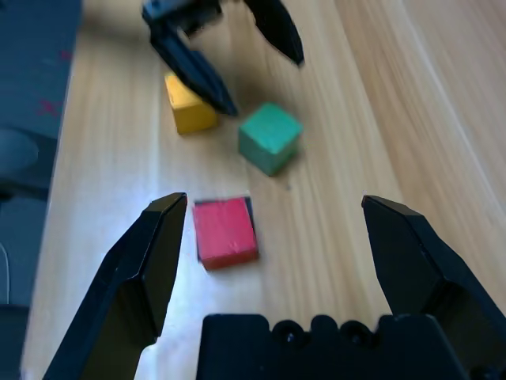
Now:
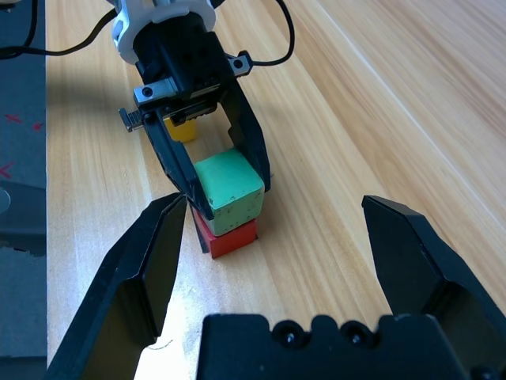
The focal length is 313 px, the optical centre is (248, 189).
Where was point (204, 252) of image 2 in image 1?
[199, 262]
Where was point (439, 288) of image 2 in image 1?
on the gripper
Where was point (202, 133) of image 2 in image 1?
[225, 124]
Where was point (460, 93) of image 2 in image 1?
out of view
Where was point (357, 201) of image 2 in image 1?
hidden
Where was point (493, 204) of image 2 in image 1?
out of view
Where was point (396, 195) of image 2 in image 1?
hidden
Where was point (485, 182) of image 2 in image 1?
out of view
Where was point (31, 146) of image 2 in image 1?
hidden
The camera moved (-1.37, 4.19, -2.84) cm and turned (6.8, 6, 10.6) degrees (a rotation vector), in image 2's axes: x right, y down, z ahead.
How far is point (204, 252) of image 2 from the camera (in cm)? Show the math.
Same point in image 1: (199, 262)
Lens distortion: small
Without the rotation = (199, 262) rotated by (-6.8, -6, -10.6) degrees = (181, 316)
Disparity in y = 316 - 252 = 64 px
Pixels from centre = 316 - 189 = 127 px
Depth = (focal length × move down - pixels from centre × move ahead) / disparity = (313 × 4.19 - 127 × (-2.84)) / 64 = (1311.47 - (-360.68)) / 64 = 1672.15 / 64 = 26.1 cm
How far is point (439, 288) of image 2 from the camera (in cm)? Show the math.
Same point in image 1: it moves with the camera, so can't triangulate
Estimated depth ≈ 8.0 cm
